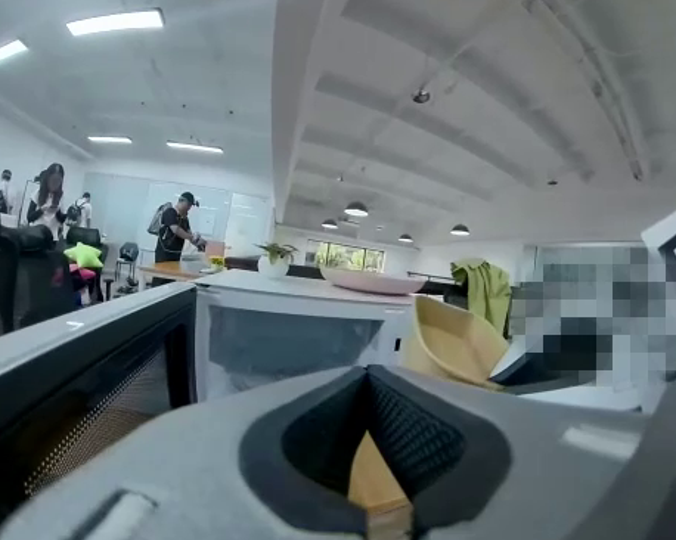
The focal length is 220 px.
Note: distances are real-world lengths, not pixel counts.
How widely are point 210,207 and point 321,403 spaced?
563.0 cm

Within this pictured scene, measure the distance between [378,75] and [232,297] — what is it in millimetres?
3495

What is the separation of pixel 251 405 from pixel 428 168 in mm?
5122

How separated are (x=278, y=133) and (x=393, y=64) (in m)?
1.849

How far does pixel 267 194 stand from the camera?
16.769 ft

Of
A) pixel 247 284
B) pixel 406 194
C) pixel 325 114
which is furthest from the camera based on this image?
pixel 406 194

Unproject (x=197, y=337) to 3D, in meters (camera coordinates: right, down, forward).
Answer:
(-0.204, 0.097, 0.294)

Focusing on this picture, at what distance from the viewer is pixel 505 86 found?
1810 mm

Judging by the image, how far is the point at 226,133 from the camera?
3902 millimetres

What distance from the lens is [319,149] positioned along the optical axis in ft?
13.752

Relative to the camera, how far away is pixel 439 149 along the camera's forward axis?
3.663 metres

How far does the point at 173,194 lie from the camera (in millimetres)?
4286

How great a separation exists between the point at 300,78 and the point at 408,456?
5.477ft

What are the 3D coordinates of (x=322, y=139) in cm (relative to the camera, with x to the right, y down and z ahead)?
(-35.1, -255.6, 398.5)

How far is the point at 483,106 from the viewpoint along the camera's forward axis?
230.8 cm

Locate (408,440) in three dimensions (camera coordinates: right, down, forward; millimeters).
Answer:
(26, 69, 74)

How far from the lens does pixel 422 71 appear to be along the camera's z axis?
2114 millimetres

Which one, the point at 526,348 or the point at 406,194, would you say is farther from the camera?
the point at 406,194

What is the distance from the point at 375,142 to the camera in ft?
12.613

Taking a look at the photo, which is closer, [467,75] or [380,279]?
[380,279]

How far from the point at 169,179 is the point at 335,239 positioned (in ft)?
14.872

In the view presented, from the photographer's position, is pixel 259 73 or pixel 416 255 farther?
pixel 416 255

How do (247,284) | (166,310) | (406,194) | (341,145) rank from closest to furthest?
1. (166,310)
2. (247,284)
3. (341,145)
4. (406,194)
